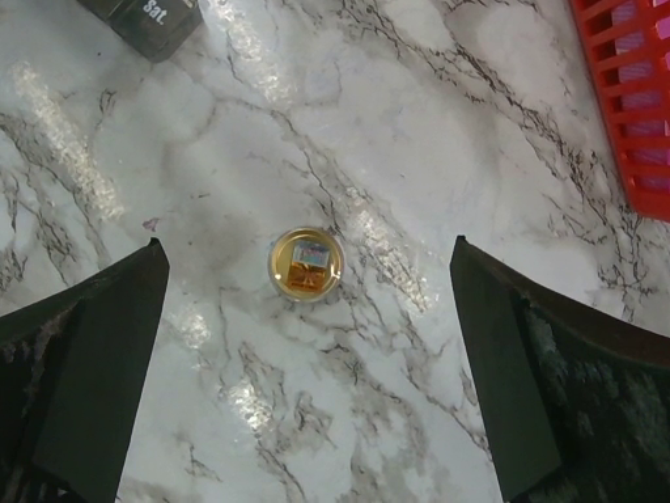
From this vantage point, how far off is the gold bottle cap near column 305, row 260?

~26.4 centimeters

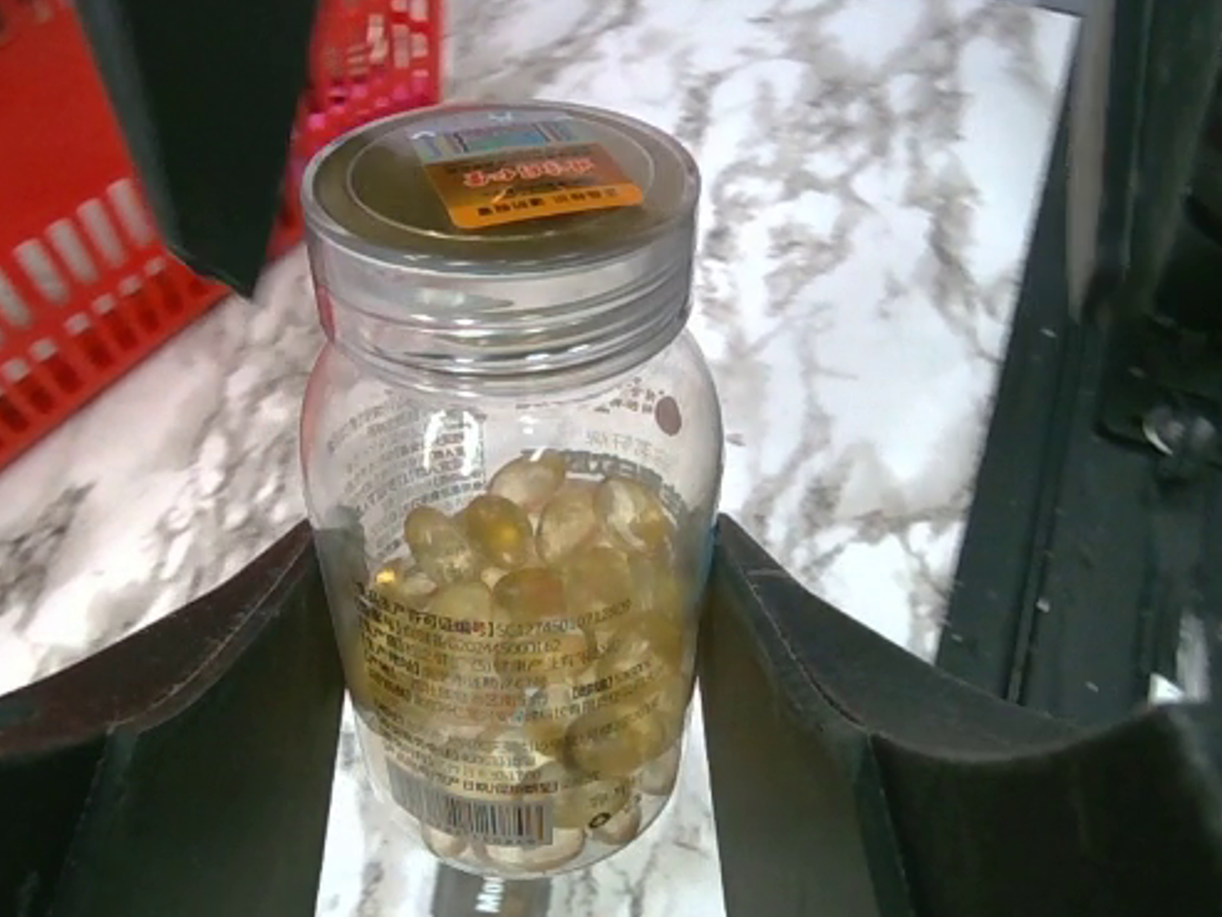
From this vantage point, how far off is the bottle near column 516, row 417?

~9.5 centimeters

